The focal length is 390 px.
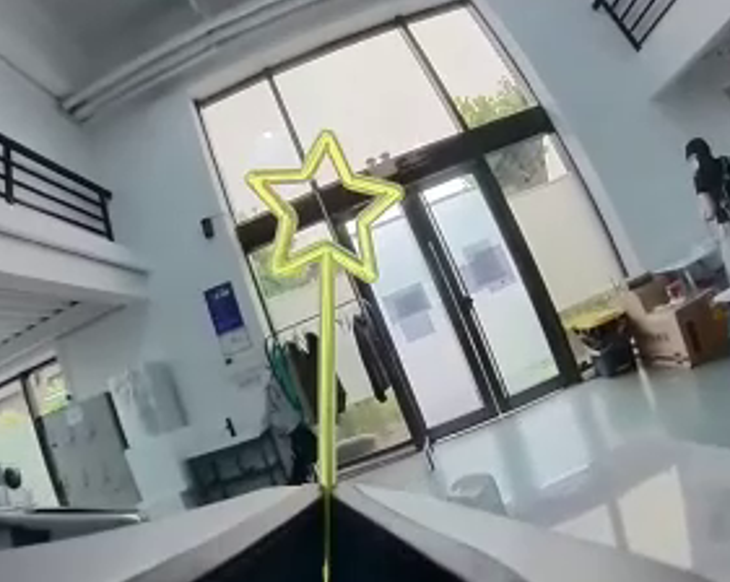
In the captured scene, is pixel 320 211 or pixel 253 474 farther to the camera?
pixel 320 211

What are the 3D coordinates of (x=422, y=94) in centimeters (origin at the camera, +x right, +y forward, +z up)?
(62.9, 393.3, 207.9)

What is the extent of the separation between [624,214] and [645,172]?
1.709 ft

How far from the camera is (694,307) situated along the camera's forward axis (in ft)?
8.41

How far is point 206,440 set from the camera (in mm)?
3278

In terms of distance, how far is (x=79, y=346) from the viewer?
11.340 ft

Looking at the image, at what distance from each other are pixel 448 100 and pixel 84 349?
4.60 m

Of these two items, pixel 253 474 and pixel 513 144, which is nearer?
pixel 253 474

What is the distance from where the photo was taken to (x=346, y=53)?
4.04 metres

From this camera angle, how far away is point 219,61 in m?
3.71

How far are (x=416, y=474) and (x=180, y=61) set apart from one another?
176.57 inches

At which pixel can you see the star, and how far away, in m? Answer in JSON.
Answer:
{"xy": [326, 214], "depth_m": 3.704}

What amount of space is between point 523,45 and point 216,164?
3.45 m

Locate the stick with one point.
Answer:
(326, 419)

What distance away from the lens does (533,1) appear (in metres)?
3.67

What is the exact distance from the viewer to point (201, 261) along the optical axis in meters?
3.49

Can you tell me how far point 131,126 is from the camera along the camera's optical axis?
370.7 centimetres

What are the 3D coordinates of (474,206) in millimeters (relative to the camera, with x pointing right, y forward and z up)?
(1068, 3754, 820)
